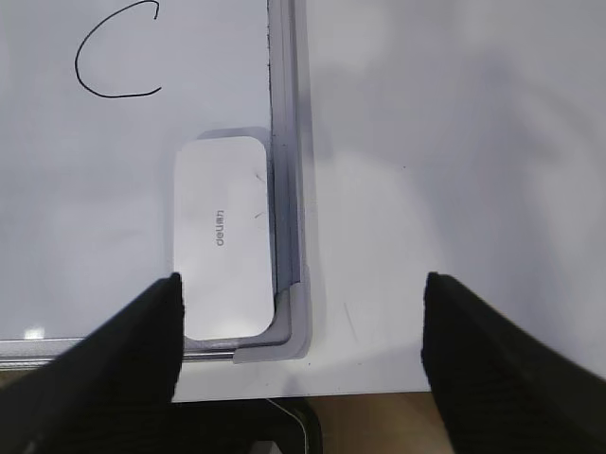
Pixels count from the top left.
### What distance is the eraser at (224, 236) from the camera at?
Approx. 11.6in.

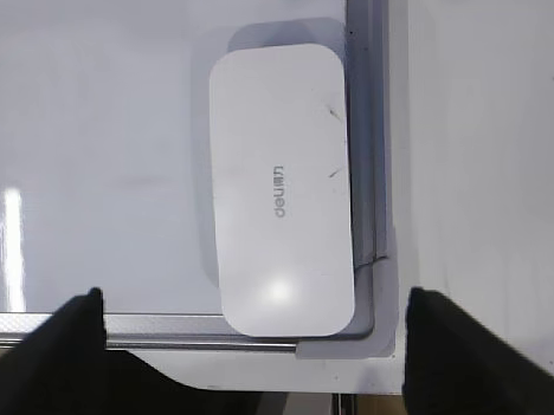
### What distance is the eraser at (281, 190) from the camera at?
Approx. 10.2in.

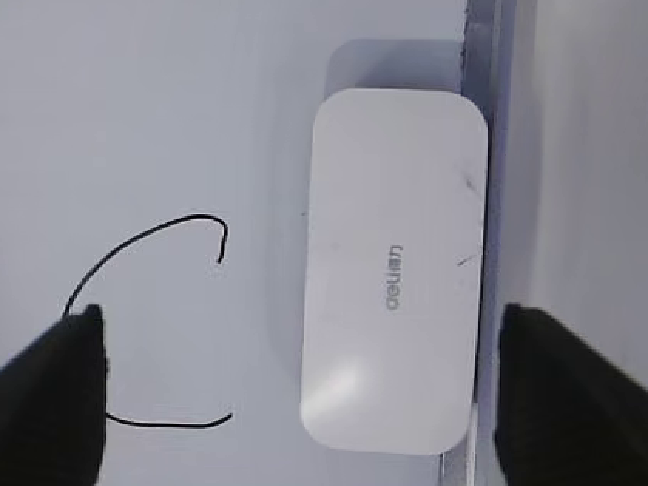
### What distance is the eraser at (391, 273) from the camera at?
Approx. 10.1in.

